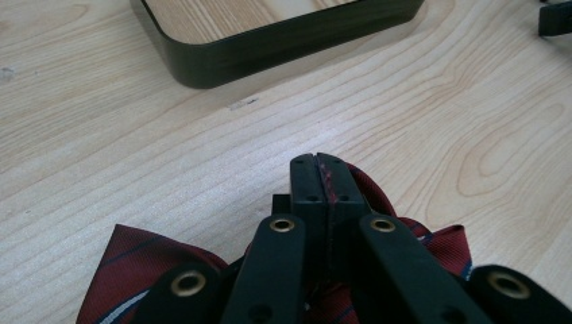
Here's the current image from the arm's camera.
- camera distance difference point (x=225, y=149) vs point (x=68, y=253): 3.2cm
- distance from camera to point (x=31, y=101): 14.3cm
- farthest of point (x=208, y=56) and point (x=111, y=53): point (x=111, y=53)
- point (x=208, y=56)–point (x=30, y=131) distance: 9.0cm
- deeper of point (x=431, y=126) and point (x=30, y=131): point (x=431, y=126)
